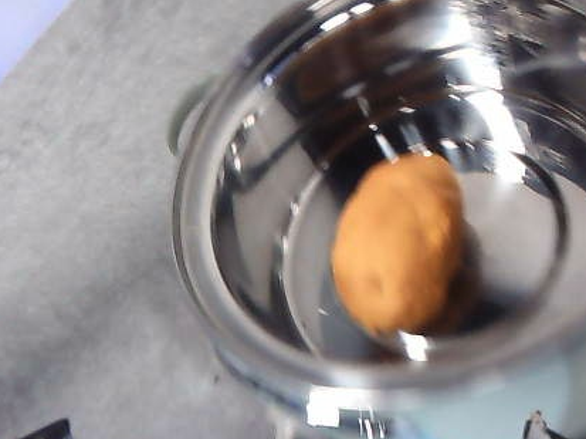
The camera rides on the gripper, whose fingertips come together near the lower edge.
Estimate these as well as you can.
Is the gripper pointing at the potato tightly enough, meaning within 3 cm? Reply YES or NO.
NO.

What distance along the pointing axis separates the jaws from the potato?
Approximately 17.5 cm.

